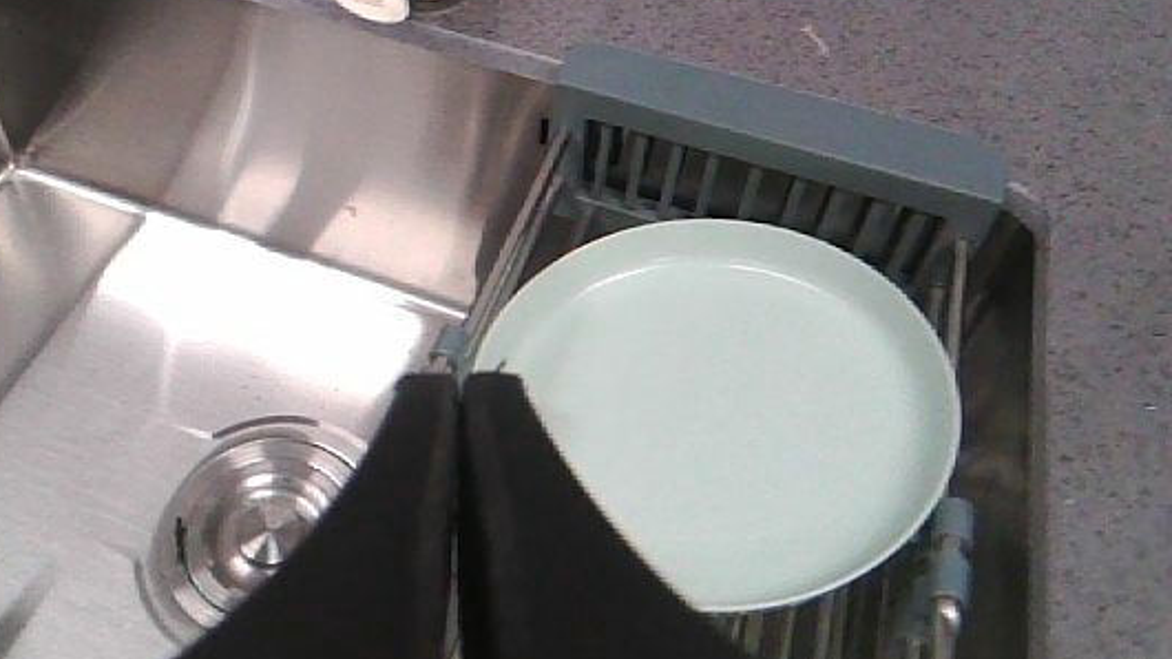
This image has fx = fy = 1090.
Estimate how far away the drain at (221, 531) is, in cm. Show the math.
Physical size ≈ 12.4 cm
Edges: (153, 600), (328, 425)
Size in the image = √((328 - 153)² + (600 - 425)²) = 247 px
Distance from the camera = focal length × physical size / size in the image = 1090 × 12.4 / 247 = 54.7 cm
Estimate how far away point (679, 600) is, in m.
0.076
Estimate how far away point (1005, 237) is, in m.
0.463
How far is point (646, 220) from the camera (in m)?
0.533
